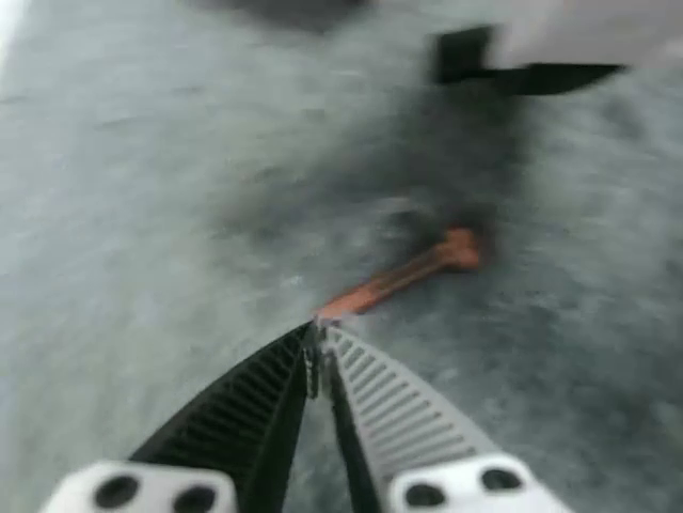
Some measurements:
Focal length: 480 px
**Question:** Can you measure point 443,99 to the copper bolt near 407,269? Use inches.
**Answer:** 2.8

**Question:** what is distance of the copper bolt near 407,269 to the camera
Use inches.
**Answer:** 7.7

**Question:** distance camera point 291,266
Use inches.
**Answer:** 8.8

